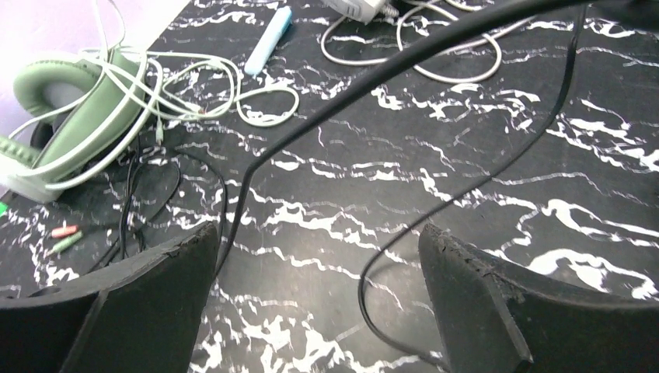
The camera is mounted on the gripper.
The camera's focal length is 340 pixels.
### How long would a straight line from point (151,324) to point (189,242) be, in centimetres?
3.2

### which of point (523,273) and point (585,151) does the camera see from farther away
point (585,151)

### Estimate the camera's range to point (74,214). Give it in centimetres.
39.4

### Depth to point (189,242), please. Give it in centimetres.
11.7

